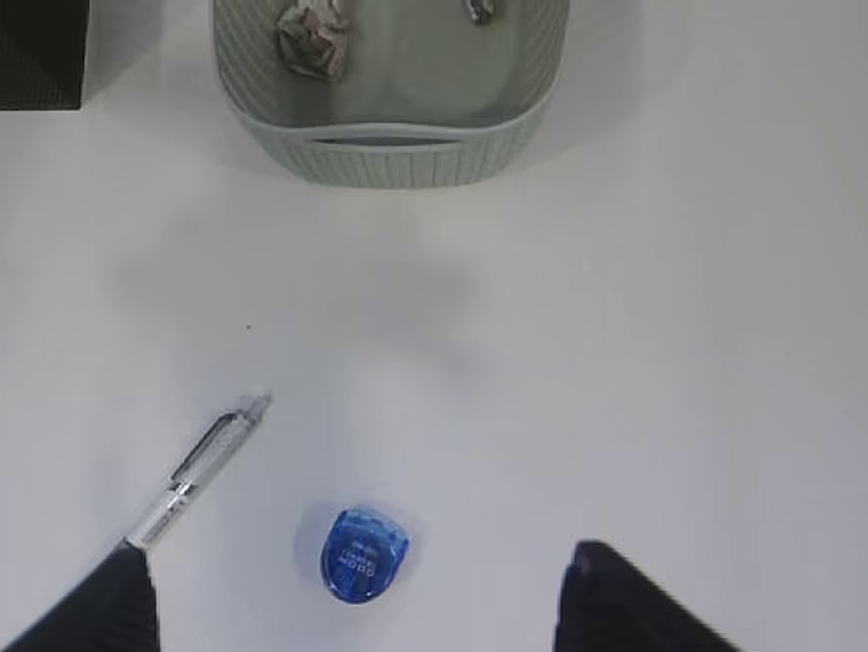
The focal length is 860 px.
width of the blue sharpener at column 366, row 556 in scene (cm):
3.7
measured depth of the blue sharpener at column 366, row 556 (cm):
40.0
